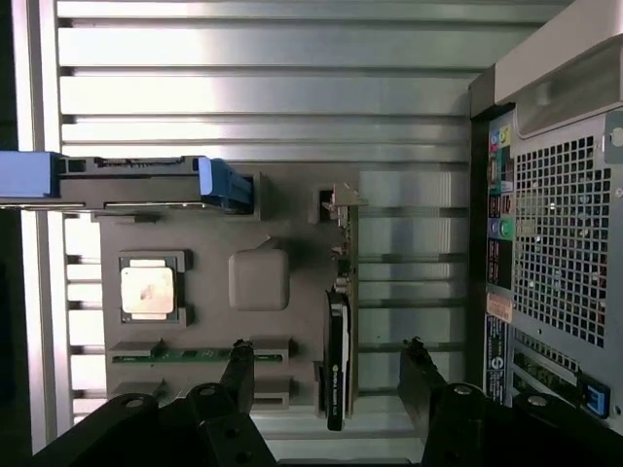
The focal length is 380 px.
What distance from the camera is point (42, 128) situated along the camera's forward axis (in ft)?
1.065

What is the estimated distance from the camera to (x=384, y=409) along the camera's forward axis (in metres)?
0.339

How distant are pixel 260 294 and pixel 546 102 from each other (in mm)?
227

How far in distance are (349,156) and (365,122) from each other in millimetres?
32

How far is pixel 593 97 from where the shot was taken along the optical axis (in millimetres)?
201

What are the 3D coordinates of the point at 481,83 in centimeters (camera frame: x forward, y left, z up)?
(29.3, -13.1, 11.9)

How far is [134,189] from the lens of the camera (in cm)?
17.2

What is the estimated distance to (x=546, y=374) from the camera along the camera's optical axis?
25.3 centimetres

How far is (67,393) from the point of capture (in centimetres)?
33.6

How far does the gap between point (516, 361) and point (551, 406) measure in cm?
24.8

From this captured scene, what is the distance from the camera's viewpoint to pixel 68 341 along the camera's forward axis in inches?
13.21

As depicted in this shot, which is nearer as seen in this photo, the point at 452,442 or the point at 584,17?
the point at 452,442

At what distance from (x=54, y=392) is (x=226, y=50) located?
336mm

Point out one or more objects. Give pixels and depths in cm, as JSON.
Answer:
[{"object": "gpu", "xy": [338, 322], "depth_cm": 25.2}]

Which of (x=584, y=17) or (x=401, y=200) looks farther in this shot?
(x=401, y=200)

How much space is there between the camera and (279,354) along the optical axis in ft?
1.006

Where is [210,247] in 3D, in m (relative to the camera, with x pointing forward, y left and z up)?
(0.323, 0.084, -0.008)

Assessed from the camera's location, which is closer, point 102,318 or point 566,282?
point 566,282
